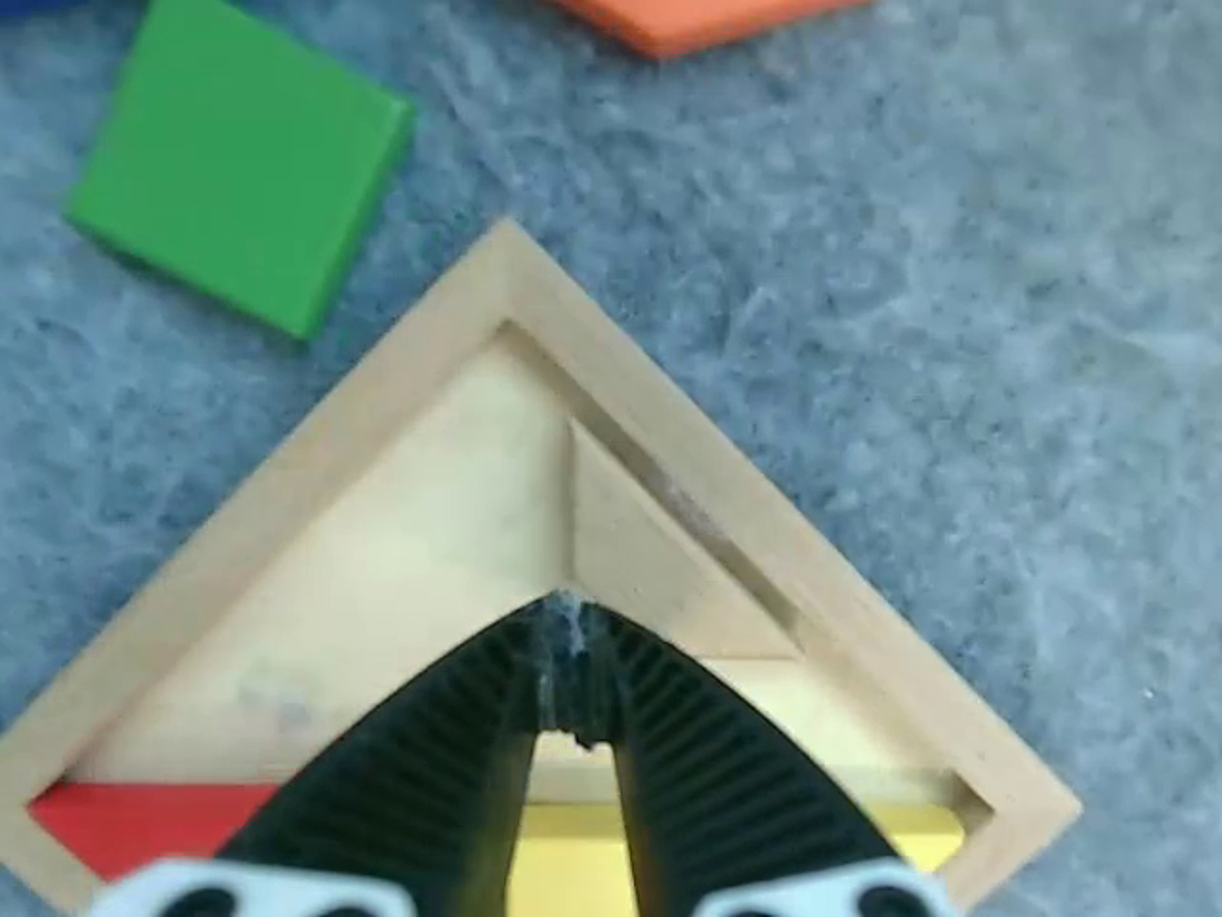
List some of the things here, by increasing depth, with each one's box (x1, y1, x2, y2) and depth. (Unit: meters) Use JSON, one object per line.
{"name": "green block", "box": [67, 0, 414, 338], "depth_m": 0.112}
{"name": "natural wood triangle block", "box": [0, 222, 1079, 909], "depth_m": 0.125}
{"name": "red block", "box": [29, 783, 279, 881], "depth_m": 0.125}
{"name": "yellow block", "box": [508, 804, 964, 917], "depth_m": 0.126}

